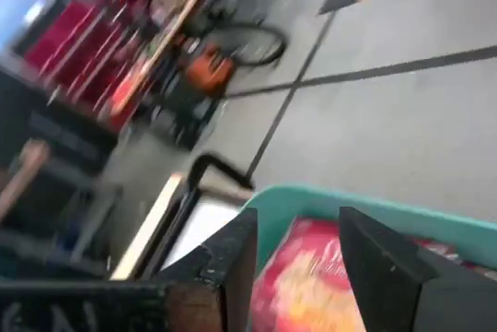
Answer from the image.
Distance between end-effector fingertips and the top bag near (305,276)? -> 14.9 centimetres
